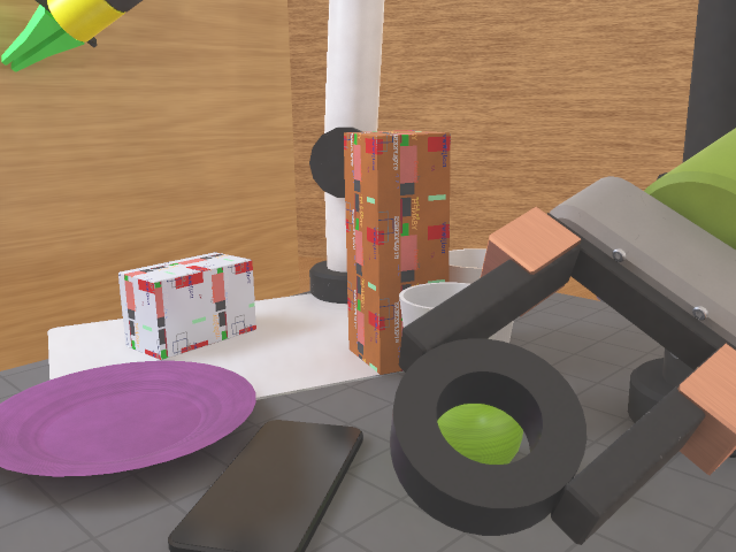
### Checking: how far is the box at pixel (186, 304) from my camera right now in mm? Leave out the unit.
692

### Out of the spot at pixel (258, 427) and the phone at pixel (271, 491), which is closer in?
phone at pixel (271, 491)

### Find the distance between the spot at pixel (728, 349) and the camera. In mm, please. Leave out the unit.
227

